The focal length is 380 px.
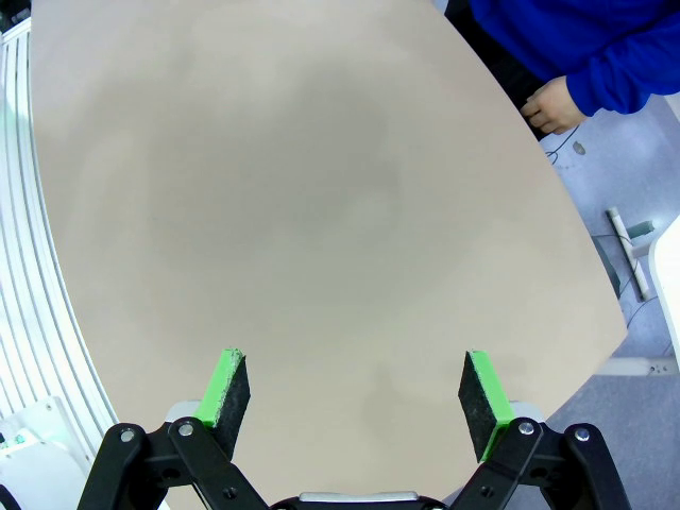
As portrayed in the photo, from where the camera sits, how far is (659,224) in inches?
64.67

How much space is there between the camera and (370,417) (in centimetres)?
36.0

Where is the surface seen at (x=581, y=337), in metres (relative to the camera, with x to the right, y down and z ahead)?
(0.305, 0.094, 0.420)

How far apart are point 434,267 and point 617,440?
1.73 m

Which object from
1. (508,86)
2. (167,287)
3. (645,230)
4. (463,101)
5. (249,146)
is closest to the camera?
(167,287)

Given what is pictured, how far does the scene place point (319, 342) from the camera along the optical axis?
368mm

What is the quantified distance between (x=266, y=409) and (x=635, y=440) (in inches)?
77.33

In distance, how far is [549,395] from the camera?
0.40 metres

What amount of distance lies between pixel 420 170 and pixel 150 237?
30.1 centimetres

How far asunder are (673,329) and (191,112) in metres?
0.80

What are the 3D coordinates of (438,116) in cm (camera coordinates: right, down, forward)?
(12.1, -18.1, 44.8)

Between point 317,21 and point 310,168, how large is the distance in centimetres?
23.0

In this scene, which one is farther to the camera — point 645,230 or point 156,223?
point 645,230

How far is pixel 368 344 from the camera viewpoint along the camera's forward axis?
14.77 inches

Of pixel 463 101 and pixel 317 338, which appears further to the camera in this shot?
pixel 463 101

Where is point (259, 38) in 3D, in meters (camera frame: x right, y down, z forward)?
(-0.104, -0.287, 0.432)

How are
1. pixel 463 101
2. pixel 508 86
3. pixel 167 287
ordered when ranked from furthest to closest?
pixel 508 86
pixel 463 101
pixel 167 287

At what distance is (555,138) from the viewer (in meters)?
1.61

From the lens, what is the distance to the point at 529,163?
0.46 metres

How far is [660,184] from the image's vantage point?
171.8 cm

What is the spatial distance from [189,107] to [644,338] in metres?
2.07

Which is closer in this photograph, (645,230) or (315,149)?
(315,149)

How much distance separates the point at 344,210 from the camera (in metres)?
0.40
